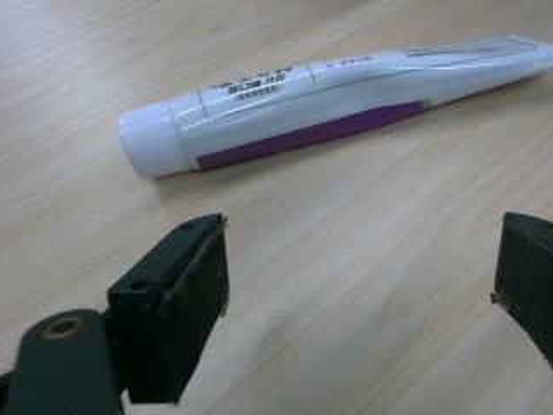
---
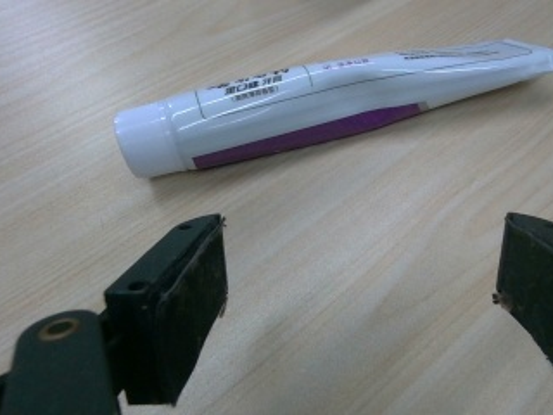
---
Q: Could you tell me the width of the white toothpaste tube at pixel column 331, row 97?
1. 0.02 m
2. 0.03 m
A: 2. 0.03 m
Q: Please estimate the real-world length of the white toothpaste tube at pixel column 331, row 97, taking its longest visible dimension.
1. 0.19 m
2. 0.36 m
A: 1. 0.19 m
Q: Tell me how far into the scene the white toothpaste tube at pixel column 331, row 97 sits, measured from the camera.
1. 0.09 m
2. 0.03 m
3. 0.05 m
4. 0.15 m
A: 4. 0.15 m
